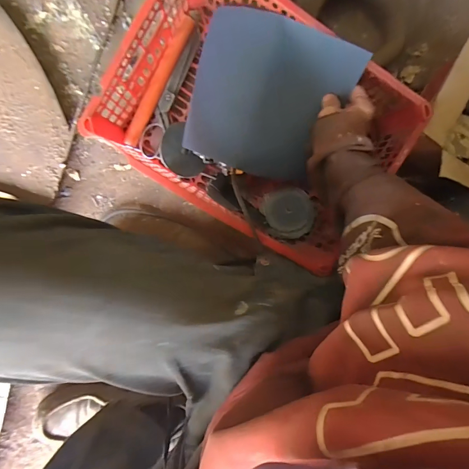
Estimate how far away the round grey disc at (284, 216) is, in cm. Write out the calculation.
Endpoints: (260, 211), (315, 211)
True size ≈ 10.4 cm
Size in pixels = 315 - 260 = 55 px
Focal length ≈ 320 px
Distance from the camera = focal length · true size / size in pixels = 320 · 10.4 / 55 = 60.5 cm
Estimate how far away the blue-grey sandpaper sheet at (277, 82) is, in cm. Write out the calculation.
Endpoints: (210, 18), (361, 77)
True size ≈ 25.1 cm
Size in pixels = √((361 - 210)² + (77 - 18)²) = 162 px
Distance from the camera = focal length · true size / size in pixels = 320 · 25.1 / 162 = 49.6 cm
